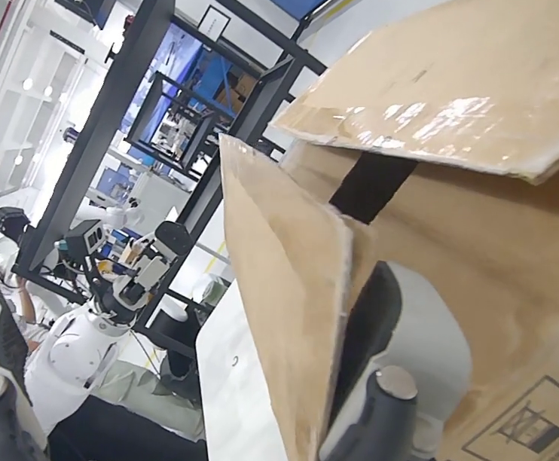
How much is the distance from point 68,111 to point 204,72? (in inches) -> Around 142.6 in.
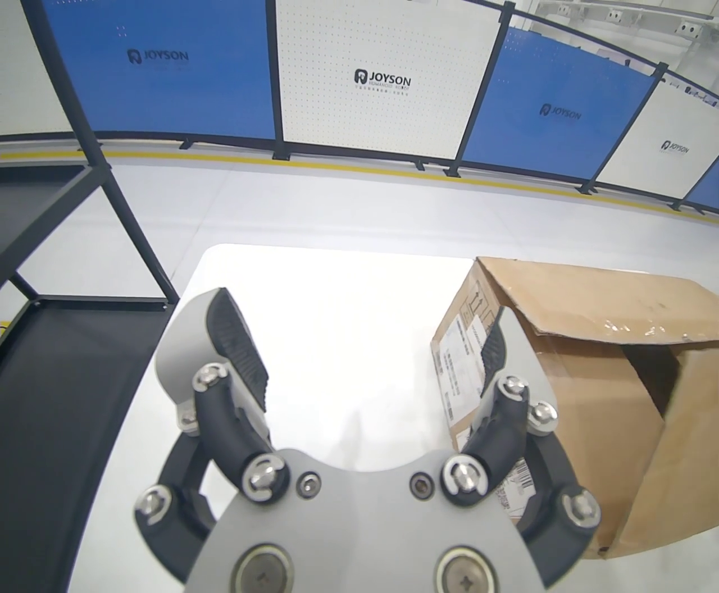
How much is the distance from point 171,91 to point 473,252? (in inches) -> Around 91.8 in.
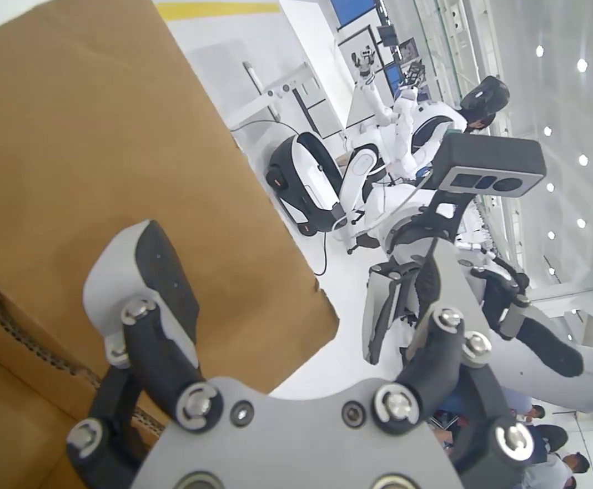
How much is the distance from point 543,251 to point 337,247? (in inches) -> Around 211.7 in.
